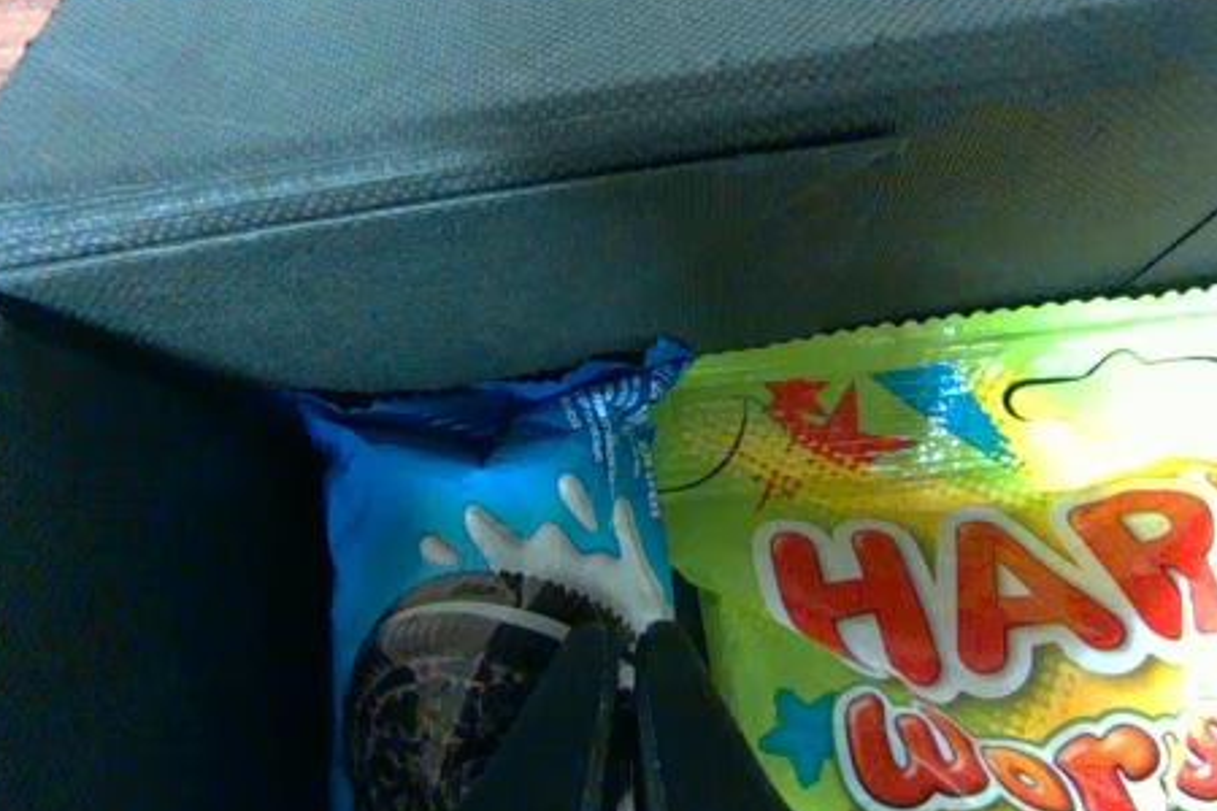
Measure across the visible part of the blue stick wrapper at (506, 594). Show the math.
Actual span ≈ 3.7 cm
Opposite edges: (334, 608), (668, 581)
Span in the image = sqrt((668 - 334)^2 + (608 - 581)^2) = 335 px
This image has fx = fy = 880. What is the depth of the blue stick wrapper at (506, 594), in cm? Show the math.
Distance from the camera = focal length * actual span / span in the image = 880 * 3.7 / 335 = 9.7 cm
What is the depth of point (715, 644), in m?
0.11
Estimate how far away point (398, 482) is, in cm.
9.7
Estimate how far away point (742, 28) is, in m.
0.07
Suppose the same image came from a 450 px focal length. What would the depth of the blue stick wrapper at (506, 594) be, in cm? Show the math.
Distance from the camera = focal length * actual span / span in the image = 450 * 3.7 / 335 = 5.0 cm
